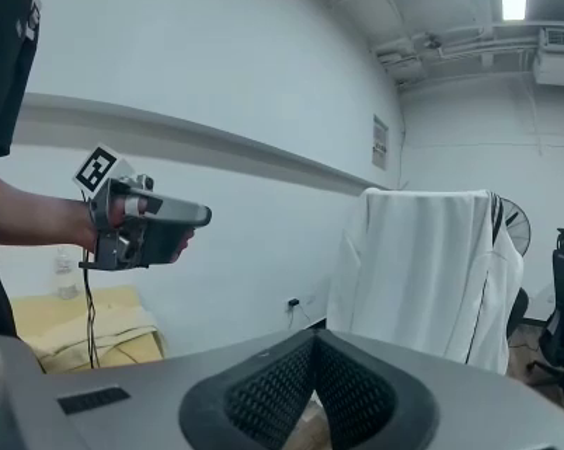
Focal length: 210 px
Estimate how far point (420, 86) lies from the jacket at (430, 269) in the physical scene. 322.9 centimetres
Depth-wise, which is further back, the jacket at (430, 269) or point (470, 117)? point (470, 117)
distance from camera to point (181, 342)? 107.7 centimetres
